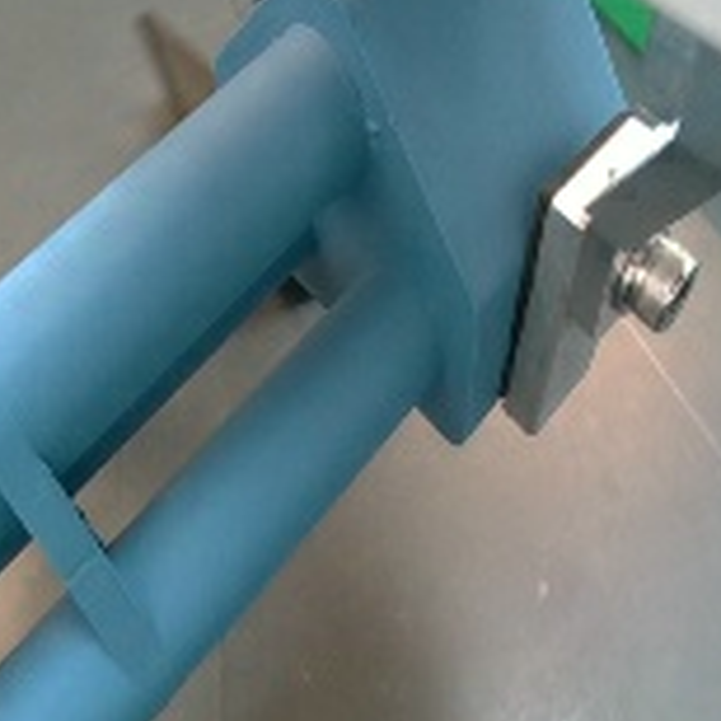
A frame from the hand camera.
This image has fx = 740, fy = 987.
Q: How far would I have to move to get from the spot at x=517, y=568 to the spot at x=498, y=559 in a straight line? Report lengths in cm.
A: 0.6 cm
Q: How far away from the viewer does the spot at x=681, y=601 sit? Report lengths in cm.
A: 22.1 cm
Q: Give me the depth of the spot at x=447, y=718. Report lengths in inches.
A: 8.1 in
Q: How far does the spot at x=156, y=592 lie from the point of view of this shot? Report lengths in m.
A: 0.103 m
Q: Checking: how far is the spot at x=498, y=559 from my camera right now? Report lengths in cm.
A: 23.0 cm
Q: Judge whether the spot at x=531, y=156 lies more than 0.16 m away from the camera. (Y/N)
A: N
